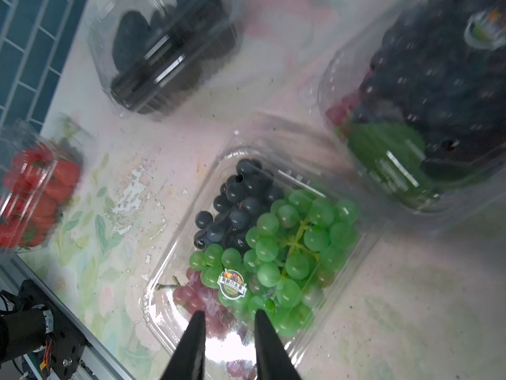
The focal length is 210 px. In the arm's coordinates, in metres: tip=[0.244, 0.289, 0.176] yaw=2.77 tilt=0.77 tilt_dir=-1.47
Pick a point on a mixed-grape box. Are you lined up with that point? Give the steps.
Mixed-grape box: at (272, 237)
Where the gripper would land, going straight down: (266, 286)
Offset right in the image ≈ 0.004 m
Offset up in the image ≈ 0.036 m
Image right, in the arm's axes = (cos(yaw), sin(yaw)) = (cos(2.77), sin(2.77)) = (-0.932, 0.363)
Image up, in the arm's axes = (-sin(yaw), cos(yaw)) = (-0.363, -0.932)
Move = offset right * image right + offset up * image up = 0.004 * (-0.932, 0.363) + 0.036 * (-0.363, -0.932) = (-0.017, -0.032) m
Target = tip + move = (0.244, 0.289) + (-0.017, -0.032) = (0.227, 0.257) m
Length of the move = sqrt((-0.017)^2 + (-0.032)^2) = 0.036 m
Lined up (within 0.02 m)? 0.036 >= 0.02, so no
